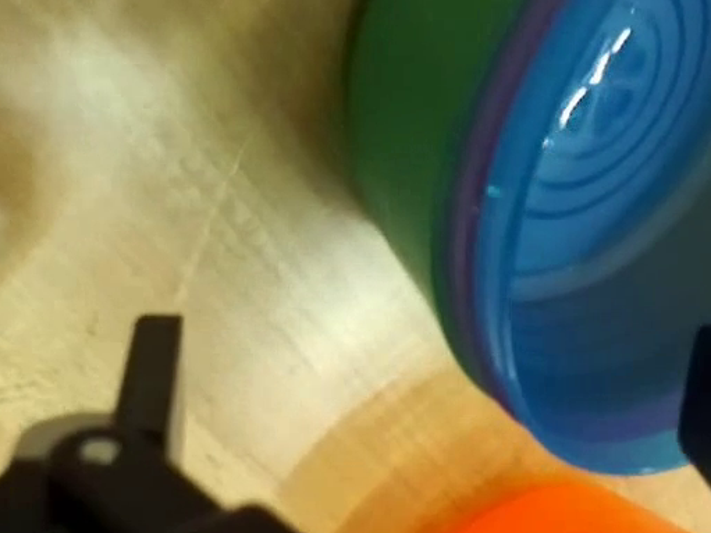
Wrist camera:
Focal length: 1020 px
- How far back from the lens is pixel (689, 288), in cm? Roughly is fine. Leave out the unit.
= 22
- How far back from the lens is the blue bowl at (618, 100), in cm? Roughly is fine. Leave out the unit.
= 21
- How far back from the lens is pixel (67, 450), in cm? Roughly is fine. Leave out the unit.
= 11
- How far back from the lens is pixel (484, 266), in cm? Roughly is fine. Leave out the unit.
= 15
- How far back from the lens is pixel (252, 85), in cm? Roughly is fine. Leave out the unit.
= 18
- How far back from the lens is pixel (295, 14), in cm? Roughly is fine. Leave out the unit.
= 18
